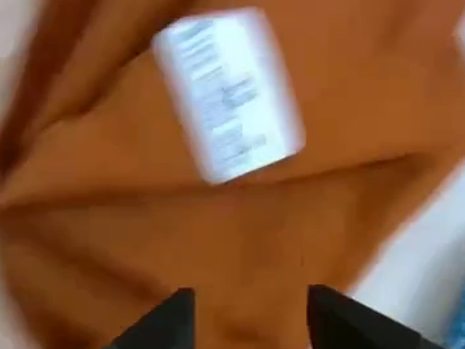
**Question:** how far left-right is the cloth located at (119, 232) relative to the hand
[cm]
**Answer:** Roughly 4.4 cm left.

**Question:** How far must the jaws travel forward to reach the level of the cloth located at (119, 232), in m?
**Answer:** Roughly 0.039 m ahead of the tips.

